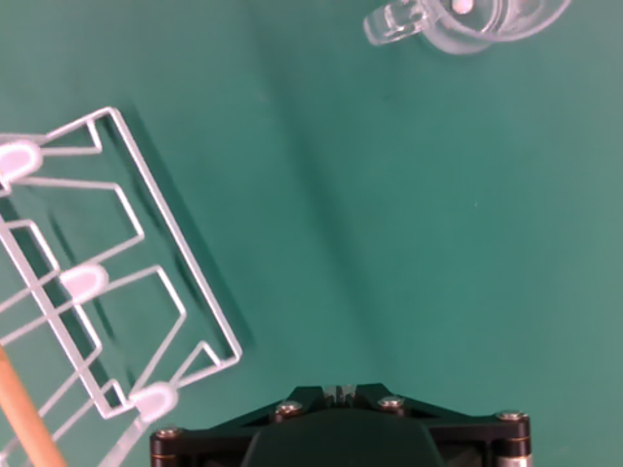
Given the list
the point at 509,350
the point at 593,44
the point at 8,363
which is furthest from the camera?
the point at 509,350

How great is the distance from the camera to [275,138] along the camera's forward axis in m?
0.476

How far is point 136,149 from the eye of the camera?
48.4 cm

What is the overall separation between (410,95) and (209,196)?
18.2 cm

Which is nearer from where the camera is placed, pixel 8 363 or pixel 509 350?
pixel 8 363

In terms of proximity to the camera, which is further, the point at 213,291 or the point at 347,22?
the point at 213,291

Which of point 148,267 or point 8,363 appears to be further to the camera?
point 148,267

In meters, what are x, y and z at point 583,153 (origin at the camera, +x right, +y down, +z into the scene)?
(0.218, -0.064, 0.460)

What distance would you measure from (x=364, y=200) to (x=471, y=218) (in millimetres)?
90

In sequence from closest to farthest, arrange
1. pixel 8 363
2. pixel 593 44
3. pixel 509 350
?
pixel 8 363
pixel 593 44
pixel 509 350

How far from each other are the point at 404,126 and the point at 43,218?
305mm

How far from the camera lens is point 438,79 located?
18.11 inches

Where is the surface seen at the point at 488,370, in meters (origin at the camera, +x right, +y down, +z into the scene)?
(0.152, 0.117, 0.494)

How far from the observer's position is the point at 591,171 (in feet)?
1.514

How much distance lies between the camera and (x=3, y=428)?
20.99 inches

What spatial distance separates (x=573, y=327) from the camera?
48.2cm

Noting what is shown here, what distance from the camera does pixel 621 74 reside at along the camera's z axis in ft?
1.472

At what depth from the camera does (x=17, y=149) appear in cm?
33.2

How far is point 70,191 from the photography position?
49.4 cm

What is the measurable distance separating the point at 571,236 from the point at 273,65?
27.8 centimetres

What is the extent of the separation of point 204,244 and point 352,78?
0.182 meters

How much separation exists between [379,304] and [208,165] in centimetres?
18.2

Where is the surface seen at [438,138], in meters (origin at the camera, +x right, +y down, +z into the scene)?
(0.102, -0.077, 0.467)
